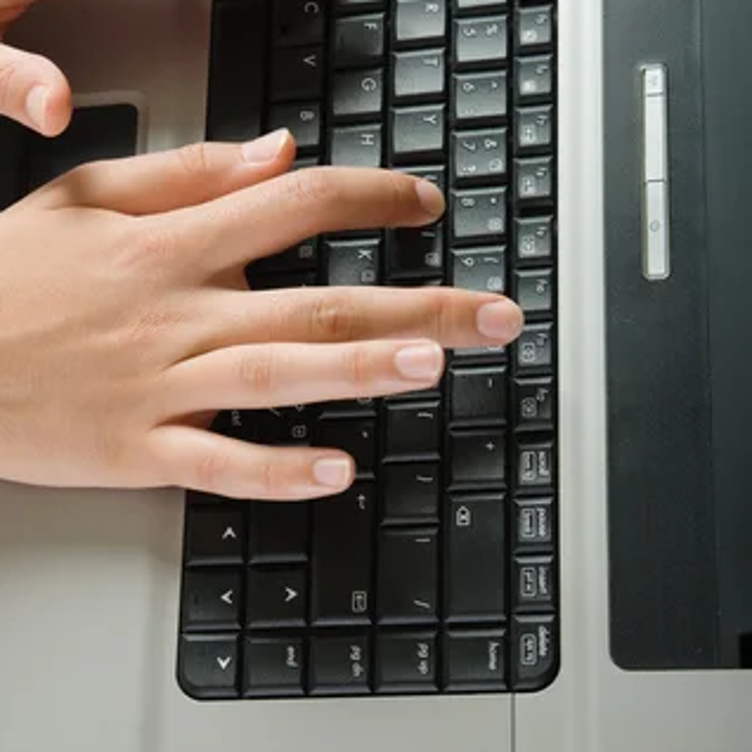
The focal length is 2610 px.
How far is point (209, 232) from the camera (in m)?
0.832
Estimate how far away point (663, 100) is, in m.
0.830
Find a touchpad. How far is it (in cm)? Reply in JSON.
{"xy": [53, 152], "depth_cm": 89.3}
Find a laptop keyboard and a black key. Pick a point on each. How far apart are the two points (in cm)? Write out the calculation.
Laptop keyboard: pixel (490, 157), depth ≈ 83.3 cm
Black key: pixel (237, 69), depth ≈ 87.5 cm
Gap in the image plane ≈ 8.7 cm
Depth gap = 87.5 − 83.3 = 4.2 cm
Total distance = √(gap in the image plane² + depth gap²) = √(8.7² + 4.2²) = 9.7 cm
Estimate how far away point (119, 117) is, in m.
0.888
